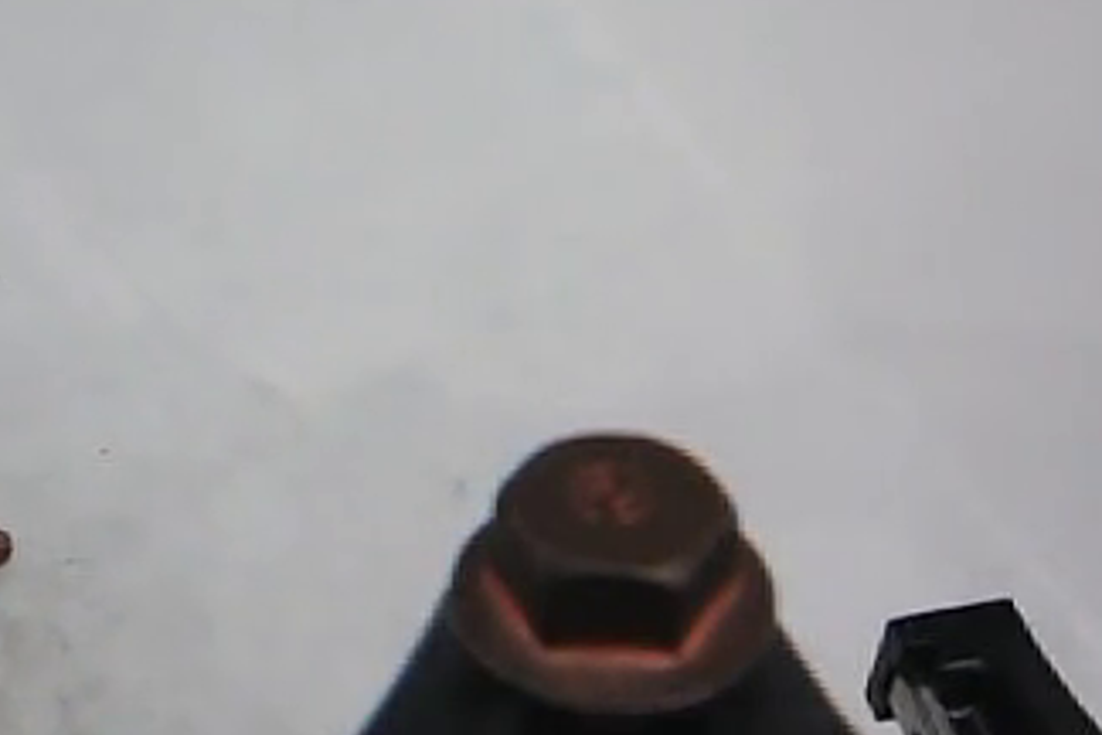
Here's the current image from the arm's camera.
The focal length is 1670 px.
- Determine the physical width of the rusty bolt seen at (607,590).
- 1.9 cm
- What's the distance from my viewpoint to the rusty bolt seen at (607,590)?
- 9.5 cm
